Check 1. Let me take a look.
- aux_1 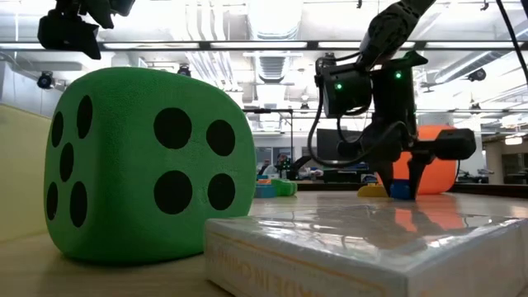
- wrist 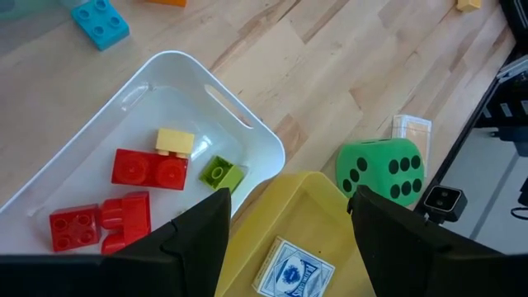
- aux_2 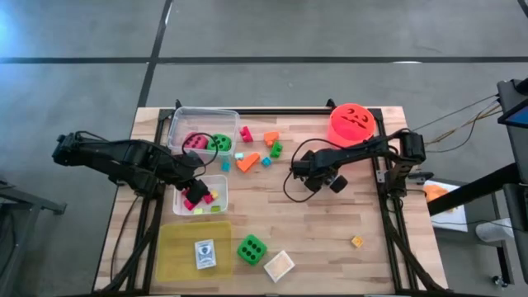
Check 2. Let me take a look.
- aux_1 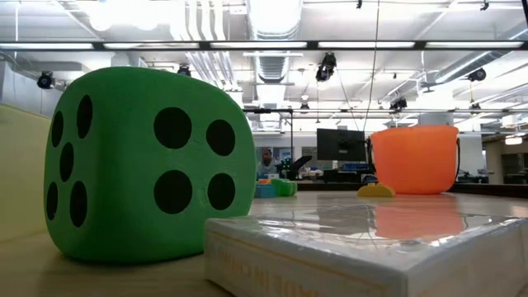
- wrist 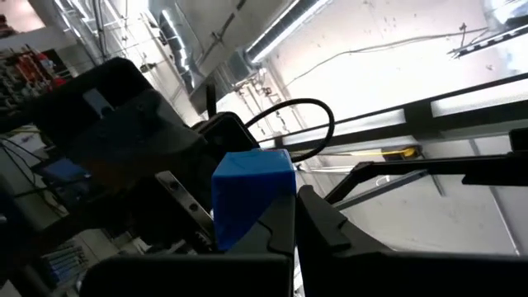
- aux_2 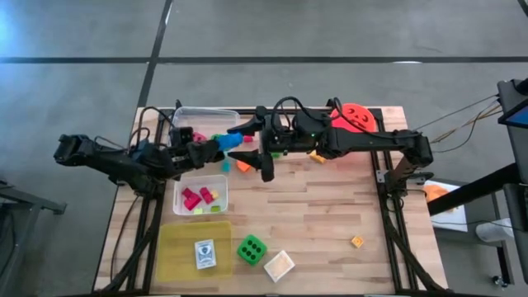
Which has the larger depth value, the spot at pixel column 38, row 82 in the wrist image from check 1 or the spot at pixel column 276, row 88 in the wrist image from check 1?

The spot at pixel column 276, row 88 in the wrist image from check 1.

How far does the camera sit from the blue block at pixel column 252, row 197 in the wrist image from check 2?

About 10.3 cm.

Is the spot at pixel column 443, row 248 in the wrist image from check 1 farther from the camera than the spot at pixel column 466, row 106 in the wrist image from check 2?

No.

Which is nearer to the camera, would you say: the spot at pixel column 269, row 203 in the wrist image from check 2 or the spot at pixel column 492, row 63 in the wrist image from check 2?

The spot at pixel column 269, row 203 in the wrist image from check 2.

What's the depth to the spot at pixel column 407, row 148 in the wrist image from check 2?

About 171.2 cm.

